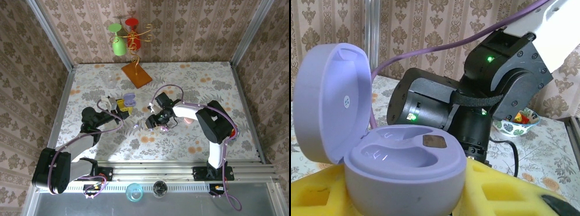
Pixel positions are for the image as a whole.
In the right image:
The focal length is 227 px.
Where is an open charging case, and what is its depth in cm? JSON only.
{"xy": [401, 173], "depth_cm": 5.7}
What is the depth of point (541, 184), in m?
0.41
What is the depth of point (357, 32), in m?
0.86
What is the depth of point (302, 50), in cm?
65.8
